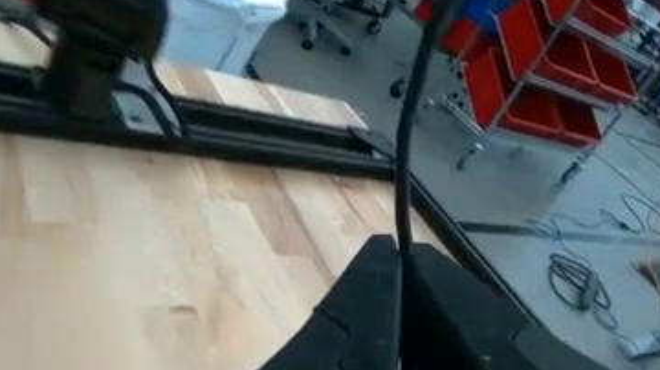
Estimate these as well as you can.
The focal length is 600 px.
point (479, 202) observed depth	287.4 cm
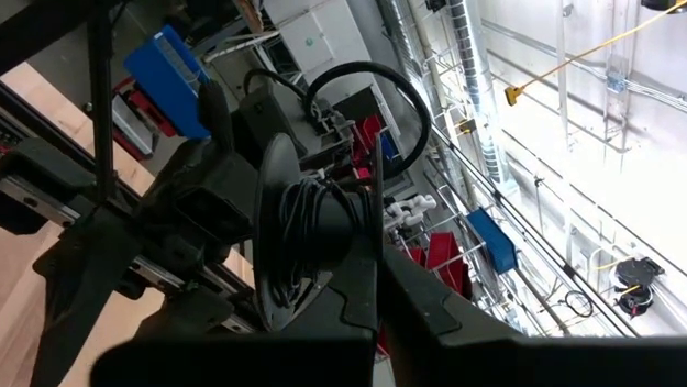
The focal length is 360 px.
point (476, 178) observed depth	497.2 cm
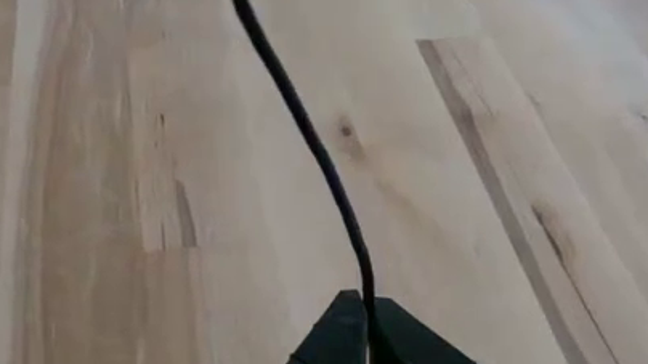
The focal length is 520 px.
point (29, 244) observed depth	16.5 cm
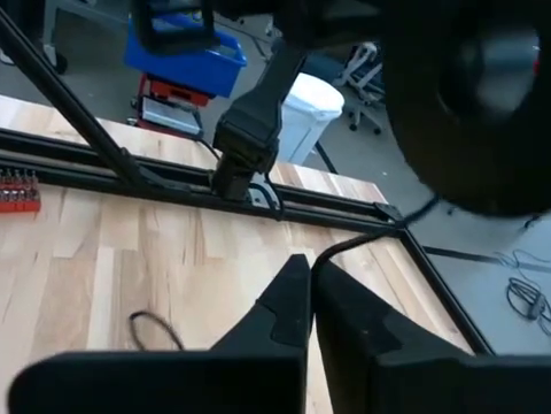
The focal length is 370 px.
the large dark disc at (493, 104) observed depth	7.2 cm
